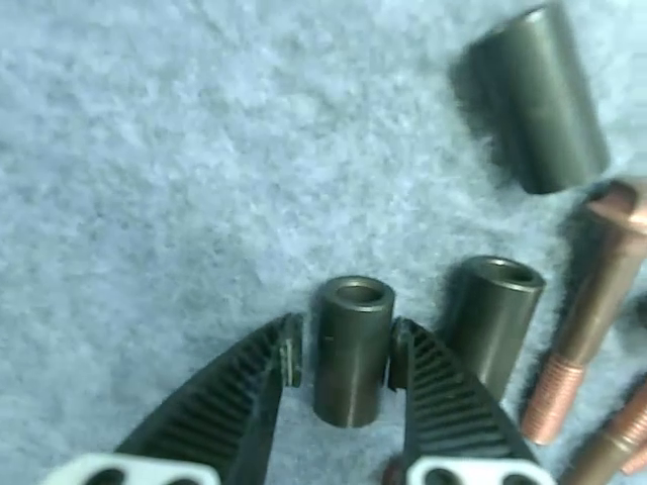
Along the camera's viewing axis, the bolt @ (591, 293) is 10.5 centimetres out.
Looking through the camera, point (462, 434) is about 8.3 centimetres away.
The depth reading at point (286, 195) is 10.6 centimetres.
